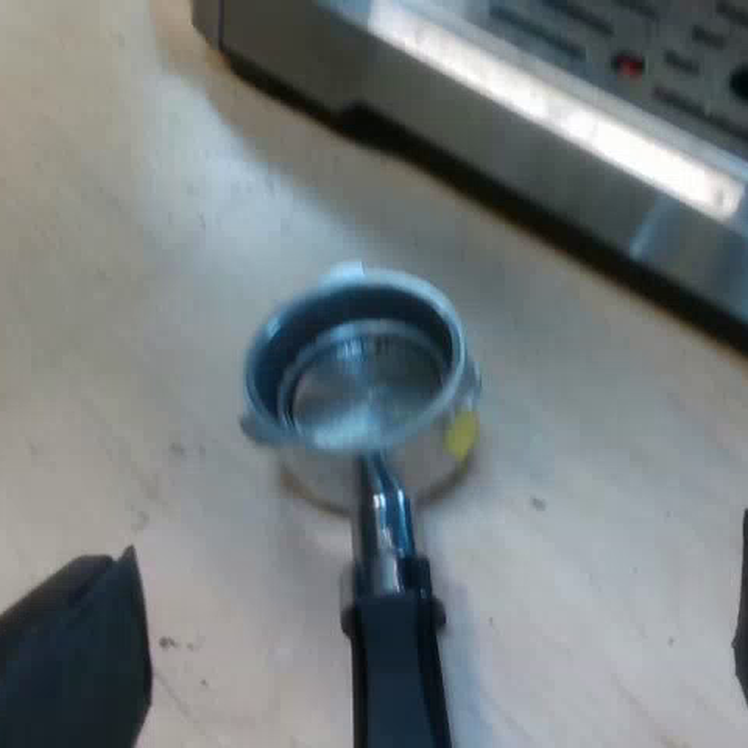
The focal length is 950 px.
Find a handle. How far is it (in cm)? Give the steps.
Position in the image: (399, 702)
Endpoints: (353, 673), (440, 668)
Apparent span = √((440 - 353)² + (673 - 668)²) = 87 px
True span ≈ 2.0 cm
Distance = focal length · true span / apparent span = 950 · 2.0 / 87 = 21.8 cm
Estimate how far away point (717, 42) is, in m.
0.29
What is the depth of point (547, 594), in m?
0.25
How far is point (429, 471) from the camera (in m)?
0.25
